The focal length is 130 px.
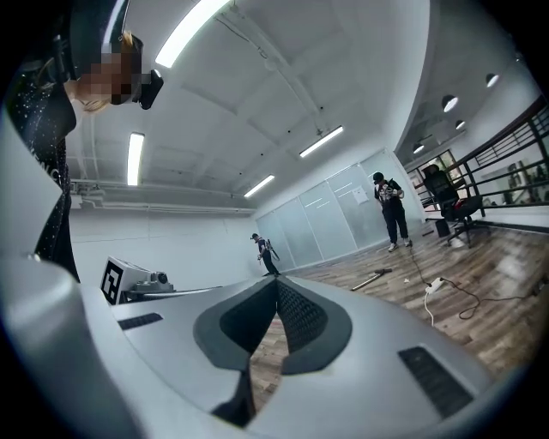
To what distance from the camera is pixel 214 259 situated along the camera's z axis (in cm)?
380.1

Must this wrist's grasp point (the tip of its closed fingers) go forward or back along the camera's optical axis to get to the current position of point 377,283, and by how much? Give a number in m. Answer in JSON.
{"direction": "forward", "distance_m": 1.372}

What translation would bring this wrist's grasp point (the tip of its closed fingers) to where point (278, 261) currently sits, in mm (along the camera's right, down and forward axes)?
(114, 1787, 5021)

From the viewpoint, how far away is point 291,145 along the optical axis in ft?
12.333

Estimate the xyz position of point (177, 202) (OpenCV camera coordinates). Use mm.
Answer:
(-3119, -448, 3522)

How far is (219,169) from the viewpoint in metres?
3.905

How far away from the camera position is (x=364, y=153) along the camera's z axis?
327.1 centimetres

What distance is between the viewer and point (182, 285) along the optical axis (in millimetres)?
2761

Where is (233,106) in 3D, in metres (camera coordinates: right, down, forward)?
(-0.895, -2.352, 2.204)

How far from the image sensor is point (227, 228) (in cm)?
469.2

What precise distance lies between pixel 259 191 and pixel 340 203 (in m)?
3.301

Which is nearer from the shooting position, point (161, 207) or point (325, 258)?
point (161, 207)

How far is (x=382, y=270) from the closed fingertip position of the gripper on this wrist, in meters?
2.450

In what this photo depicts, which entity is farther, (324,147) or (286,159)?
(286,159)

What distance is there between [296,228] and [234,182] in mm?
2957

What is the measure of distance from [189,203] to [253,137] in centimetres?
291.9

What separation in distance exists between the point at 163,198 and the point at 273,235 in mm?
4107

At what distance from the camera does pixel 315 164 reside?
4182 millimetres

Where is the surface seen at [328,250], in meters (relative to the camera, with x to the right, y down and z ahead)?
(1.721, 1.115, 4.024)

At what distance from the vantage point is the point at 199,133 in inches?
97.05

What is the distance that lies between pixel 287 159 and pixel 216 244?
152.81 inches

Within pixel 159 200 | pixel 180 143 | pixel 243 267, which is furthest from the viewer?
pixel 243 267

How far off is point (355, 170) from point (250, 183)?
378.0 centimetres

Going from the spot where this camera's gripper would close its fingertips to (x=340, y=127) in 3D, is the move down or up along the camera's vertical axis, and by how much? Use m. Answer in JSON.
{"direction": "up", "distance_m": 2.134}

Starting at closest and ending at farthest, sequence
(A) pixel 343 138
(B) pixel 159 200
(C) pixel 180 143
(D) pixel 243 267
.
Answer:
(C) pixel 180 143 → (B) pixel 159 200 → (A) pixel 343 138 → (D) pixel 243 267

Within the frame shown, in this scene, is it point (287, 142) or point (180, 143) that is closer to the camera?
point (180, 143)

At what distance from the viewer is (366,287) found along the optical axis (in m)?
1.518
